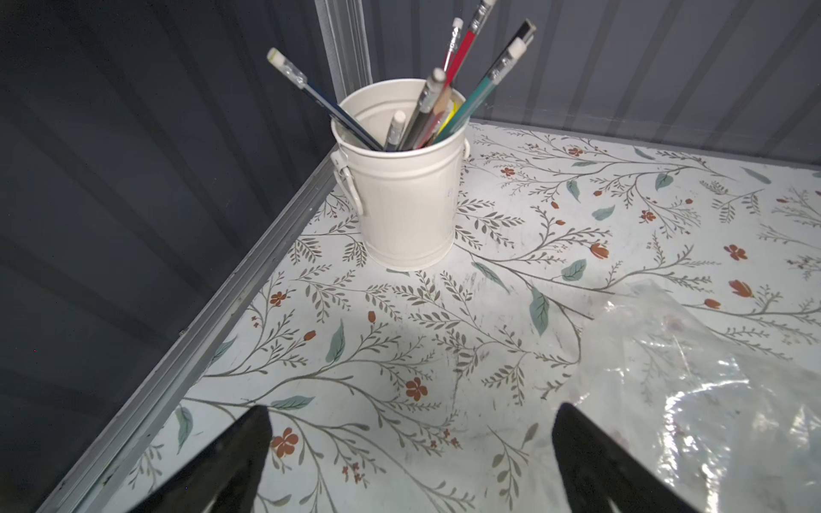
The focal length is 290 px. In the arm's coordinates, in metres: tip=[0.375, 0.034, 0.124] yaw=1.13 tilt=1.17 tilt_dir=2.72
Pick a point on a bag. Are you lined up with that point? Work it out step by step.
Bag: pixel (689, 378)
Where the gripper would land if lowered vertically: (417, 463)
Offset right in the picture ≈ 0.188 m
Offset up in the picture ≈ 0.044 m
Picture right, in the arm's axes = (cos(yaw), sin(yaw)) = (cos(1.13), sin(1.13)) = (0.427, 0.904)
Picture up, in the arm's axes = (-sin(yaw), cos(yaw)) = (-0.904, 0.427)
Move = offset right × picture right + offset up × picture up = 0.188 × (0.427, 0.904) + 0.044 × (-0.904, 0.427) = (0.041, 0.189) m
Target = tip + move = (0.375, 0.034) + (0.041, 0.189) = (0.416, 0.223) m
Length of the move = √(0.041² + 0.189²) = 0.193 m
Lined up (within 0.02 m)? 0.193 ≥ 0.02, so no
